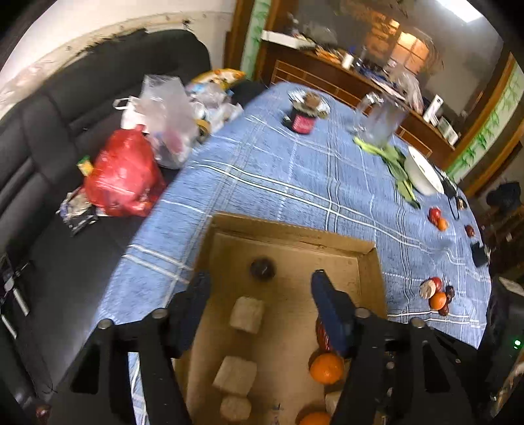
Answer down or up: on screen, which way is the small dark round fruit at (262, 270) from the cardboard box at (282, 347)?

up

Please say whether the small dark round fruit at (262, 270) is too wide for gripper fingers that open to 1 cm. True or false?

True

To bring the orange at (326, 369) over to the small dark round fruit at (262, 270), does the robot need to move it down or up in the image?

up

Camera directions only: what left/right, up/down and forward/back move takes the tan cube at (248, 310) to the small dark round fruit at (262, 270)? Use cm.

1.3 to the right / 2.6 up / 4.5 forward

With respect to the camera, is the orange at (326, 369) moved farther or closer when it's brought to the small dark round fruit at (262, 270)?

farther

